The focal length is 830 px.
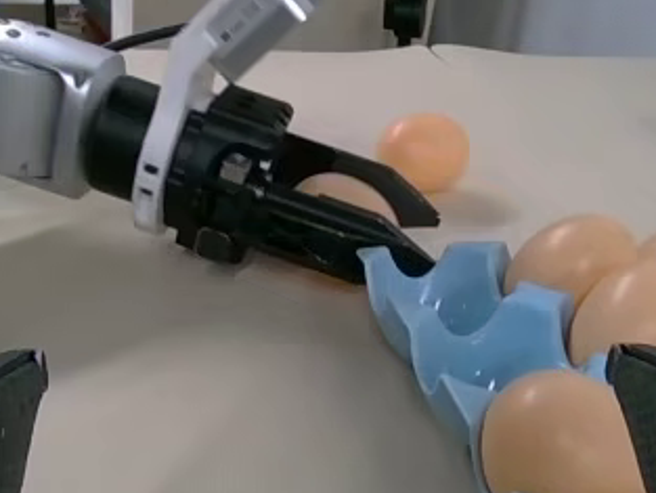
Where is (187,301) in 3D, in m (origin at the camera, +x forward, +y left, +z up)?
(0.326, 0.056, -0.022)

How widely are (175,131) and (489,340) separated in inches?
5.51

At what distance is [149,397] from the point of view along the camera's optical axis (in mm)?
268

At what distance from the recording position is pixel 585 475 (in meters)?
0.200

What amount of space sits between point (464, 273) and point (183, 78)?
129 mm

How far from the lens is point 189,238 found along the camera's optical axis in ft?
1.113

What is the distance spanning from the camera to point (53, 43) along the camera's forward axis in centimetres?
33.7

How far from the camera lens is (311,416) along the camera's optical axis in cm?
27.0

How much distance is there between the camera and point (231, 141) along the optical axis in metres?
0.325

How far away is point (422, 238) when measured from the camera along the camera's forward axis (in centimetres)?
40.5

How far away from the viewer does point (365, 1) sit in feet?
3.731

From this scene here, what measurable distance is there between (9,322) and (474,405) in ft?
0.560

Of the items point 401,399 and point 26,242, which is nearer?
point 401,399

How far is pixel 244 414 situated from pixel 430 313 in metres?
0.072

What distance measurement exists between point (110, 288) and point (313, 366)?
91 mm

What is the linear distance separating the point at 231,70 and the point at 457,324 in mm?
129

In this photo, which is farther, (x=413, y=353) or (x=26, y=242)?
(x=26, y=242)

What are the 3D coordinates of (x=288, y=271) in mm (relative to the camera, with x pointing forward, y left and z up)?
(356, 18, -11)

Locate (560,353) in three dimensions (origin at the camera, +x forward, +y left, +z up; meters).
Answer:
(0.269, -0.075, -0.035)

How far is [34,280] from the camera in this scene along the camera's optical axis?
32.7 centimetres

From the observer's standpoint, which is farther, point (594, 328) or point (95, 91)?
point (95, 91)
